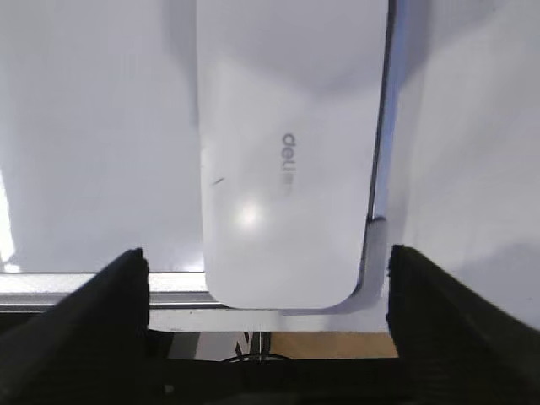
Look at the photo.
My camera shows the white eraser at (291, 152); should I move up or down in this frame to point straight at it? up
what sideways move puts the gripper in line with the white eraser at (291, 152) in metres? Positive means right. +0.009
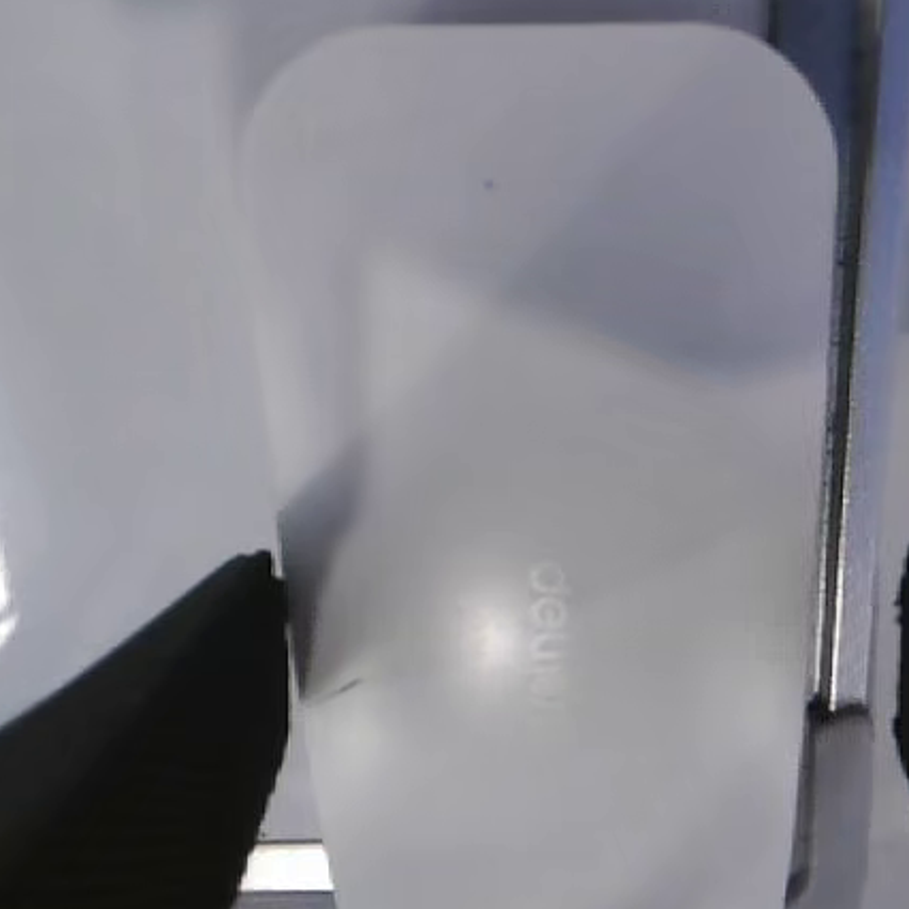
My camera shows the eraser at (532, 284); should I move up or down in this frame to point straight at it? up
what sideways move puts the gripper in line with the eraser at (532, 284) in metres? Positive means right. -0.006
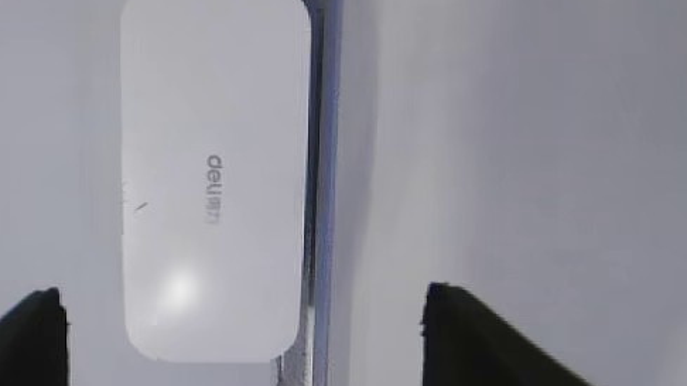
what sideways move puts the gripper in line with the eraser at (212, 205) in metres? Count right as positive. -0.009
